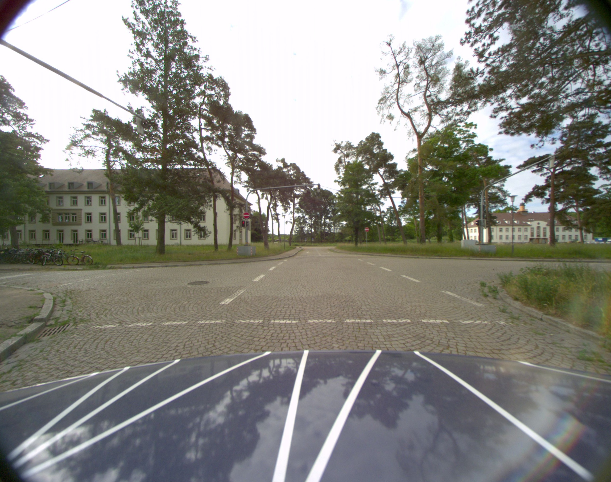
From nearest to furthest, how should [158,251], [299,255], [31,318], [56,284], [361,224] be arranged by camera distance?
[31,318] → [56,284] → [158,251] → [299,255] → [361,224]

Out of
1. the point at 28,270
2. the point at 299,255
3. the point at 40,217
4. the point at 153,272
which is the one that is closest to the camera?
the point at 153,272

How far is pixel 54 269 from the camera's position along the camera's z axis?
516 inches

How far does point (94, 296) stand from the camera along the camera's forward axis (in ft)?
22.7

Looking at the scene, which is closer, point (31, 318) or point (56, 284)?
point (31, 318)

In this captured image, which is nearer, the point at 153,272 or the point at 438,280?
the point at 438,280

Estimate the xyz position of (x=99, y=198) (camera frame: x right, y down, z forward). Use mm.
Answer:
(-42613, -9187, 44180)

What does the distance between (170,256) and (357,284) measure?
16.8 m

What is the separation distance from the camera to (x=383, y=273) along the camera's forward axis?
1098 cm

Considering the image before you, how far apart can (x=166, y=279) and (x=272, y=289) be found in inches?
213

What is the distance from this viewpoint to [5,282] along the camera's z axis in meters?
9.24

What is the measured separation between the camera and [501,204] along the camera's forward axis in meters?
57.7

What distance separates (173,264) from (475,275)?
17897 millimetres

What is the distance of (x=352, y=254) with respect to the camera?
2820 cm

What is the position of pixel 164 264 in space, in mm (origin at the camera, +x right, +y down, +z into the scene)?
(-9851, 1488, 14909)

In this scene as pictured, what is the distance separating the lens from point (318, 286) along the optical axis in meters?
7.92

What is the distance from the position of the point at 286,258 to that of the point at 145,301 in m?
15.2

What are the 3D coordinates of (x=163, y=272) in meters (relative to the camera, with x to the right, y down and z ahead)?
(-7.82, 1.58, 11.69)

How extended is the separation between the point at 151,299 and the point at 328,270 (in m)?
8.08

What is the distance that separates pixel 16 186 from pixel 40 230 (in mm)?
43587

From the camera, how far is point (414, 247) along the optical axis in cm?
2382

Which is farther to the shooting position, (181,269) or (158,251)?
(158,251)

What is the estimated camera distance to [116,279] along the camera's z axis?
9737 mm
